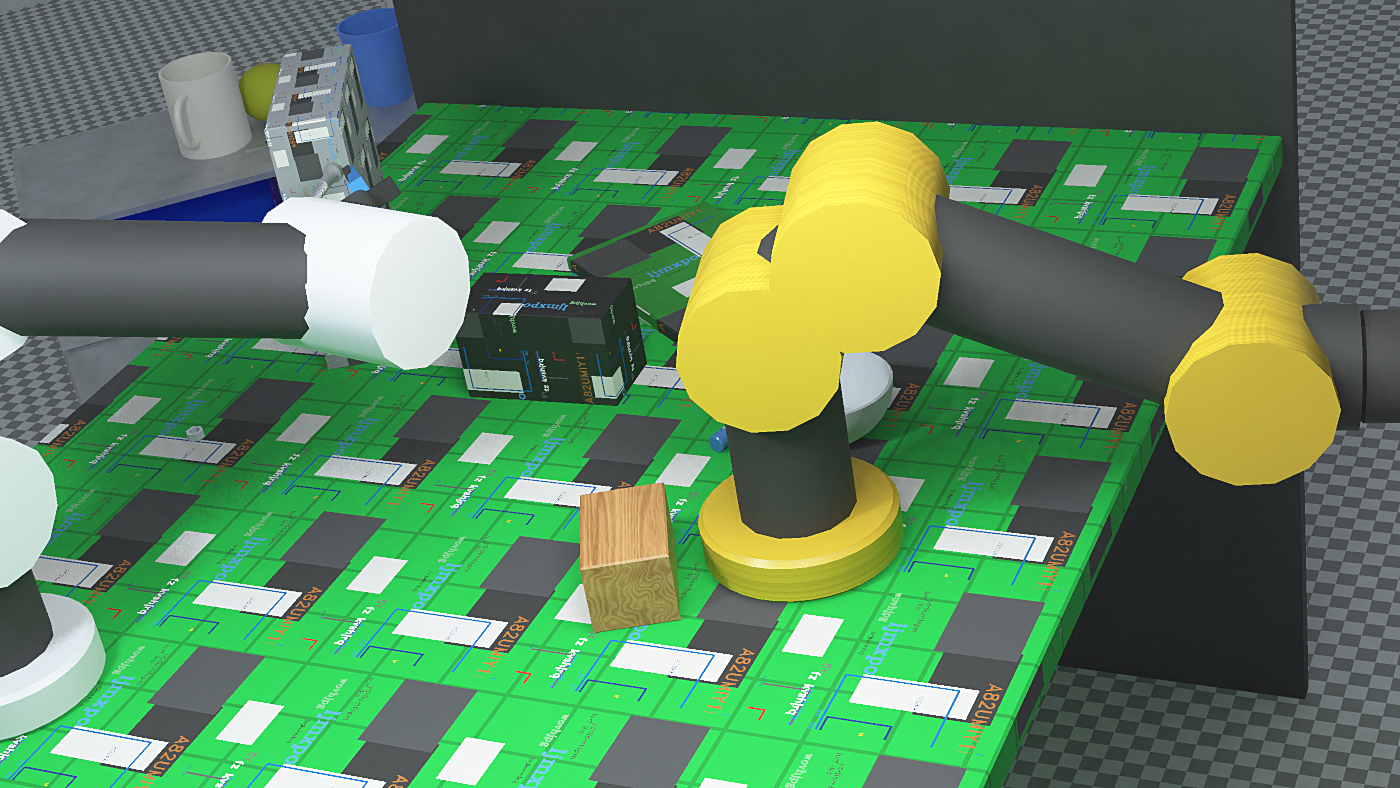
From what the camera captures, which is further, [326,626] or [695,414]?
[695,414]

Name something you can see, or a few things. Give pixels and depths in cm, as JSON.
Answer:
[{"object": "box", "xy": [551, 338], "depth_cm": 181.2}, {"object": "bolt", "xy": [327, 179], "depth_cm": 180.3}]

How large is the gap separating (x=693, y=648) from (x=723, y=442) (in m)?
0.24

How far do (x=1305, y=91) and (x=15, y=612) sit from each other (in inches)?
101.19

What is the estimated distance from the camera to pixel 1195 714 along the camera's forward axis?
7.823 ft

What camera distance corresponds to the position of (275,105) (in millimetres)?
1877

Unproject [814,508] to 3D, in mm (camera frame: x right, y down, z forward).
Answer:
(78, 78, 1560)

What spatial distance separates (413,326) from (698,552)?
10.84 inches

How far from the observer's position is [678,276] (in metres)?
1.98

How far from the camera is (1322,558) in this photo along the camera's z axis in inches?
101.52

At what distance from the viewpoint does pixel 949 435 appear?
5.632 feet

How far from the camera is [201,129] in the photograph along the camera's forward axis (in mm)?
2864

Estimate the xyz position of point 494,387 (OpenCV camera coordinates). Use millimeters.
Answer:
(-166, -5, 1859)

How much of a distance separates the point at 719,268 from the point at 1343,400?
1.334ft

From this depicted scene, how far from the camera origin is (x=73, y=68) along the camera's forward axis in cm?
453.8

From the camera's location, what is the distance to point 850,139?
1.49 m

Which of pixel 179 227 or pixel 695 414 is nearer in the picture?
pixel 179 227

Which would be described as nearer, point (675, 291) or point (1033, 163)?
point (675, 291)
